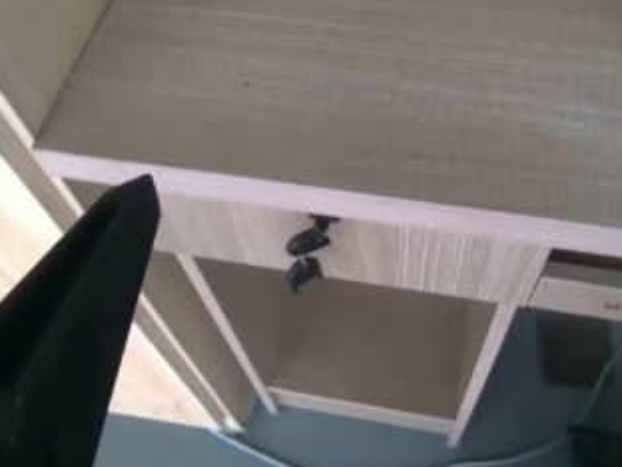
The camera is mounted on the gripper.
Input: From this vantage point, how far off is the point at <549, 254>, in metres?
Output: Somewhere near 0.383 m.
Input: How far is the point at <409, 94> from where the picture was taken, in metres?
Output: About 0.370 m.
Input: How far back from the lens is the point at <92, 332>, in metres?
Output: Somewhere near 0.098 m.
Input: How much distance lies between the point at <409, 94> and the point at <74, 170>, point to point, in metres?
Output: It's about 0.197 m.
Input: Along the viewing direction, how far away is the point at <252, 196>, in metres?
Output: About 0.358 m from the camera.
